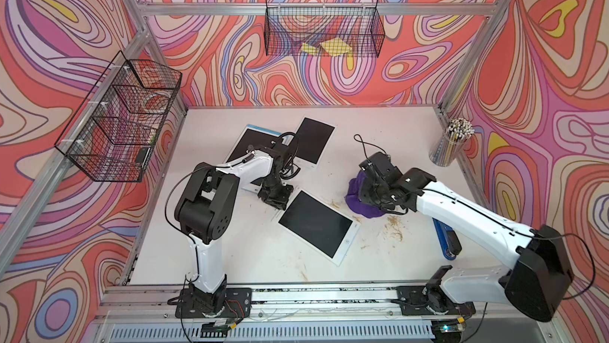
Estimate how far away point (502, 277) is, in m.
0.500
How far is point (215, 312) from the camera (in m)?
0.670
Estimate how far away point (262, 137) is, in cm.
112.7
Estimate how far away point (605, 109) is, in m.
0.598
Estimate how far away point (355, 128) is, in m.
1.151
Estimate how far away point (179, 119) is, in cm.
123.9
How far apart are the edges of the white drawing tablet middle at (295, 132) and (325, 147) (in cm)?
13.9
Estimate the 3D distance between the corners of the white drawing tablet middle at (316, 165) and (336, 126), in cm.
20.8
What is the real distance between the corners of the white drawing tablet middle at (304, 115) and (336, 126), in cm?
14.4
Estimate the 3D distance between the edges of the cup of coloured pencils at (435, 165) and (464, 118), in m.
0.203
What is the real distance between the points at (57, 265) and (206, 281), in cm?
34.8
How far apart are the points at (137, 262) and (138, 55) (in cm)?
64.6
